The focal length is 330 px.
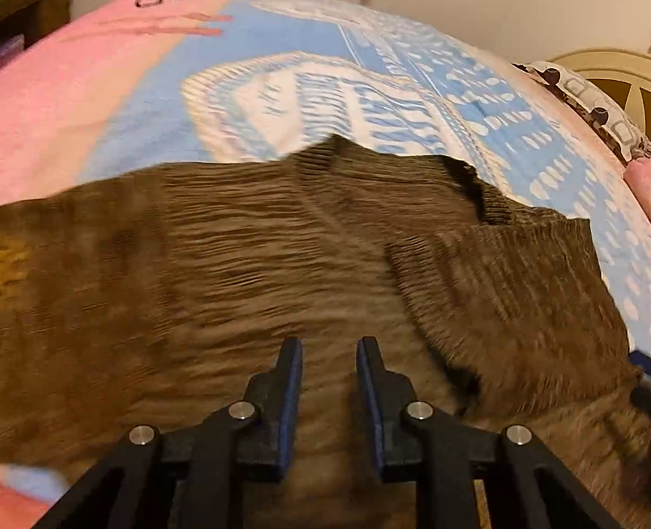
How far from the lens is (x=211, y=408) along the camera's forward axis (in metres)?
0.12

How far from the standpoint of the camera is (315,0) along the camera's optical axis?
2.485ft

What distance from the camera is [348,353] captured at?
0.474 ft

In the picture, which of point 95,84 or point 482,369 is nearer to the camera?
point 482,369

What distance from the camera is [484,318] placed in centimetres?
17.2

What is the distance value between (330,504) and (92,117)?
30.1cm

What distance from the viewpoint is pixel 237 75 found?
0.964 ft

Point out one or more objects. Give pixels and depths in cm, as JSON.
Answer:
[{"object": "brown knit sweater", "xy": [237, 268], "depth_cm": 15.7}]

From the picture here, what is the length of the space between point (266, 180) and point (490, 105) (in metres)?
0.46

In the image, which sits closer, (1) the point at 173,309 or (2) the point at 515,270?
(1) the point at 173,309

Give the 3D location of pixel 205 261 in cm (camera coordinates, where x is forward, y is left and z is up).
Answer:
(15.4, 5.8, 0.1)

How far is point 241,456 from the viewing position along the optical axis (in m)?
0.06

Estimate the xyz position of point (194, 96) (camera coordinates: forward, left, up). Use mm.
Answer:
(251, 117, 149)

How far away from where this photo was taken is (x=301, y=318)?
14.9 centimetres

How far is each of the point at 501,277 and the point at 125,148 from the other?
0.883 ft

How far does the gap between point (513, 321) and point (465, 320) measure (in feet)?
0.12

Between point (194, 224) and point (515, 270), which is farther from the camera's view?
point (515, 270)

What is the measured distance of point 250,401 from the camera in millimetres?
82
